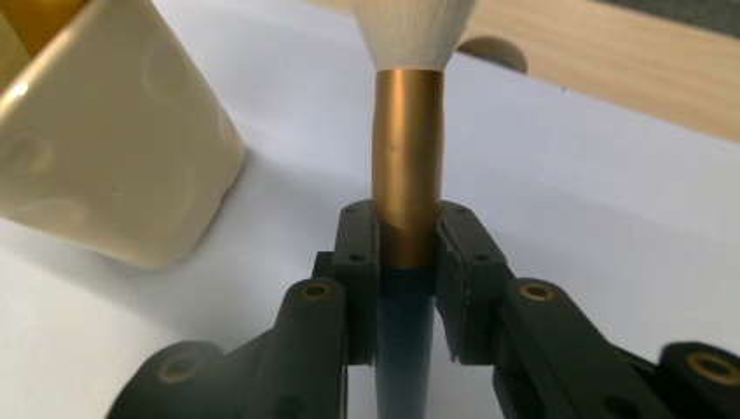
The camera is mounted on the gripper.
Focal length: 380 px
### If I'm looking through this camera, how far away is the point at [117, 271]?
The point at [117, 271] sits about 18.7 cm away.

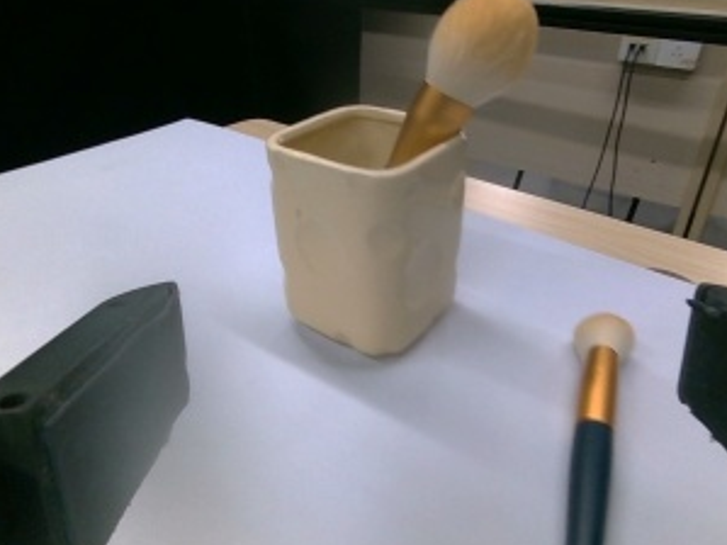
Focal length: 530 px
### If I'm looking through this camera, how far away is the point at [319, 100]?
The point at [319, 100] sits about 136.9 cm away.

